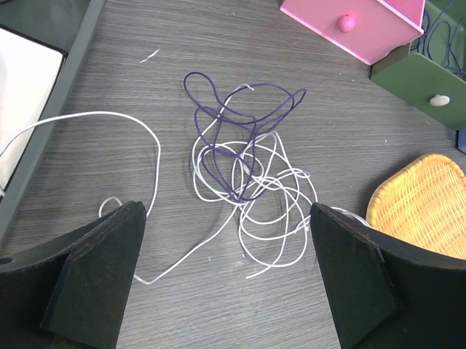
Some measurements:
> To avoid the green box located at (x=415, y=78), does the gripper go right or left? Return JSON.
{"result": "left"}
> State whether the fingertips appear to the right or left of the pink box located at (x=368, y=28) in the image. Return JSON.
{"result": "left"}
